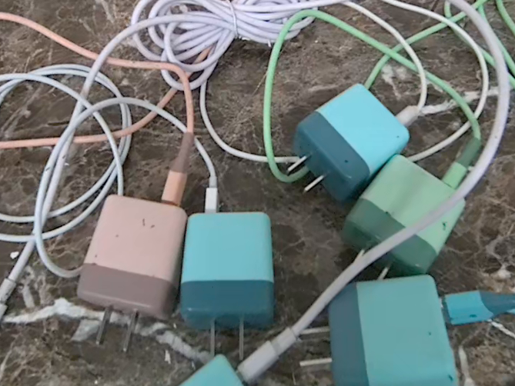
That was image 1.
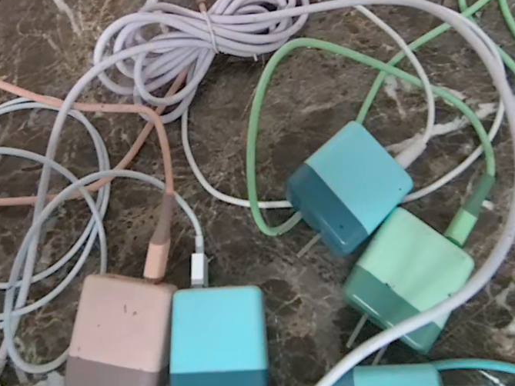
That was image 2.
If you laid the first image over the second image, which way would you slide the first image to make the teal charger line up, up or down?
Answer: Up
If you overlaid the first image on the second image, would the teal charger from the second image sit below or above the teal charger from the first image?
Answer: Above
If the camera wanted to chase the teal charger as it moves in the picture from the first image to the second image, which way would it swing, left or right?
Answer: Right
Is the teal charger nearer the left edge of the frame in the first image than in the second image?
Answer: Yes
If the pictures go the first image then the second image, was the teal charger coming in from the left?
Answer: Yes
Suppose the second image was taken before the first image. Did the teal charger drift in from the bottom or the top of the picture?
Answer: The top
